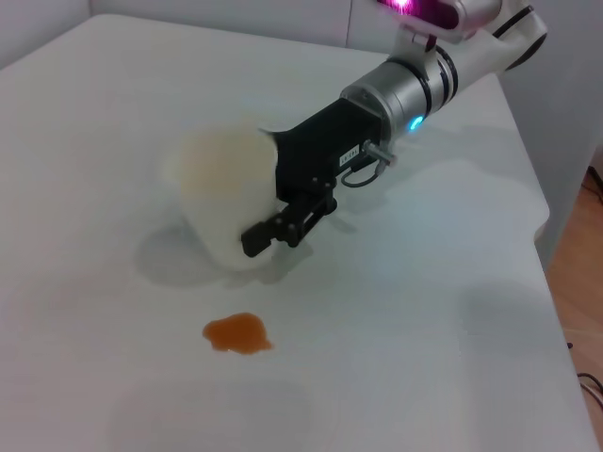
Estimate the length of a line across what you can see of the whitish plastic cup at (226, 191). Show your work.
Physical size ~ 9.8 cm
Edge pixels: (226, 127), (226, 267)
Size in the image = 267 - 127 = 140 px
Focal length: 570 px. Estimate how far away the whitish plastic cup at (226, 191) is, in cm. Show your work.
Depth = focal length * physical size / size in the image = 570 * 9.8 / 140 = 39.9 cm
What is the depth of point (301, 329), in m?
0.367
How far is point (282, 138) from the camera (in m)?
0.386
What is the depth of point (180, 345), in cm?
34.6
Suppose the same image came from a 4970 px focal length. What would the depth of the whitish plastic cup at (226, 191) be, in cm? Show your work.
Depth = focal length * physical size / size in the image = 4970 * 9.8 / 140 = 347.9 cm
